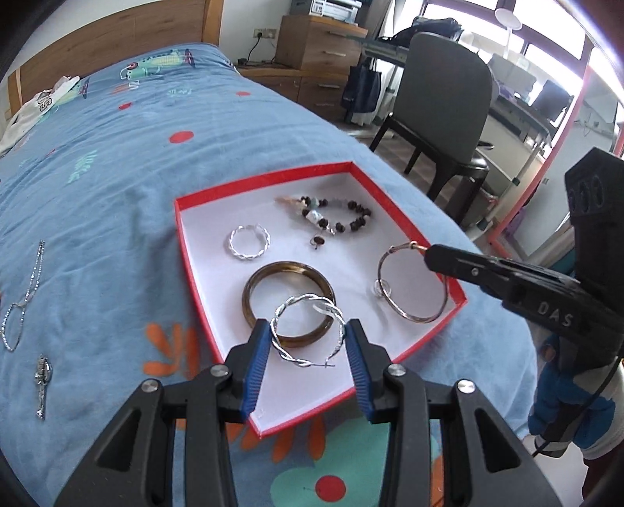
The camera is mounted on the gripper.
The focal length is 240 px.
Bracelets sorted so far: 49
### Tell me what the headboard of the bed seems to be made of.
The headboard seems to be made of wood or a wood-look board.

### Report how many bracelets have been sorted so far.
49 bracelets

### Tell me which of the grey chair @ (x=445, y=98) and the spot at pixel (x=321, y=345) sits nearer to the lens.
the spot at pixel (x=321, y=345)

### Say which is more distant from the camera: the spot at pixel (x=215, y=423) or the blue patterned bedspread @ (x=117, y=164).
the blue patterned bedspread @ (x=117, y=164)

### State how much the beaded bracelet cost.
Can't tell from the photo.

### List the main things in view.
Bed, shallow box, bangles, beaded bracelet, chain, key-shaped pendant, chair, desk, drawers, grippers, gloved hand.

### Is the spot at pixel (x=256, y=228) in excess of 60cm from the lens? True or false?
false

